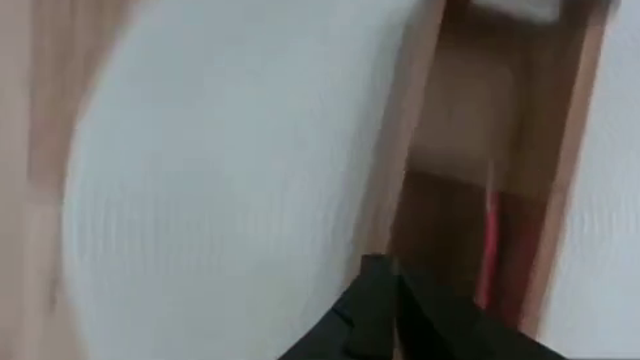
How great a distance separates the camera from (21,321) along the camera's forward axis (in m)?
0.193

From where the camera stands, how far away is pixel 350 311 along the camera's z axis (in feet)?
0.239

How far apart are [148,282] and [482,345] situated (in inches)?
6.78

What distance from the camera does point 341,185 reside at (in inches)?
8.10

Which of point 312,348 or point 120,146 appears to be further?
point 120,146

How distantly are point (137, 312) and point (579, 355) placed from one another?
22.1 cm

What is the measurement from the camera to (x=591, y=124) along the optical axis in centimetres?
21.7

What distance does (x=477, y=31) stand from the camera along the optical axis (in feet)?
0.682

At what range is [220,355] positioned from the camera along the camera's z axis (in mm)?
193

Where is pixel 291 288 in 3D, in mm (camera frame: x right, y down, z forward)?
(-13, 51, 198)

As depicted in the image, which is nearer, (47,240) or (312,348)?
(312,348)

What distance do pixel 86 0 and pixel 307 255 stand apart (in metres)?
0.163

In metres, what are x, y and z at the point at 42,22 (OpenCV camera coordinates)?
(-0.133, -0.075, 0.216)

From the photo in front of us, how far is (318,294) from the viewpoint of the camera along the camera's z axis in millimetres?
198

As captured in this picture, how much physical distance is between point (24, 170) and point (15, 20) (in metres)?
0.072

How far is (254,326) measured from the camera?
195mm

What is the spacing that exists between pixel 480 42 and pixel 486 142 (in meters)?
0.051

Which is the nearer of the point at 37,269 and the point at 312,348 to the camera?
the point at 312,348

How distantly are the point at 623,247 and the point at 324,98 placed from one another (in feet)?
0.581

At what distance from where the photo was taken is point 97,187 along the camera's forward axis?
205mm

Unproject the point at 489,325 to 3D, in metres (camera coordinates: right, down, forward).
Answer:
(0.027, 0.024, 0.066)
